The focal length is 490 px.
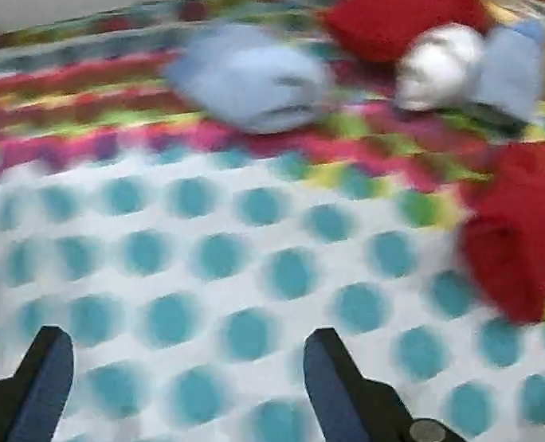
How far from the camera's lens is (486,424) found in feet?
0.61

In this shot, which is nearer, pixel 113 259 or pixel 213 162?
pixel 113 259

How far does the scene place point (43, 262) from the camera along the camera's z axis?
20.8 cm

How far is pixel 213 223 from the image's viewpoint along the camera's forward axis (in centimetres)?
23.5

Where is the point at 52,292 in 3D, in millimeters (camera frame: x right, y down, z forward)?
(-97, 33, 202)

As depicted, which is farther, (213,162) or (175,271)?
(213,162)

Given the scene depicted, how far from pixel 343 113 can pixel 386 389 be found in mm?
217

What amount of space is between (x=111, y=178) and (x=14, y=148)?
0.06 m

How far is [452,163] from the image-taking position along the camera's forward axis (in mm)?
269

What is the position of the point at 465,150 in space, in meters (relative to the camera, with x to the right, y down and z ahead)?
(0.117, -0.040, 0.275)

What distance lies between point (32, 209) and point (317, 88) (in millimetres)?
161

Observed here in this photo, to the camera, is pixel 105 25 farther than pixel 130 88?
Yes

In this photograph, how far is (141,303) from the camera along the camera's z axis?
0.21 m

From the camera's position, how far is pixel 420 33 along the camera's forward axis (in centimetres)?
27.7

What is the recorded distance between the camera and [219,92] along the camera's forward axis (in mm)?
260

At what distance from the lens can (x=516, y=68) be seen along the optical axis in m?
0.26

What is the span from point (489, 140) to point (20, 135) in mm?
283
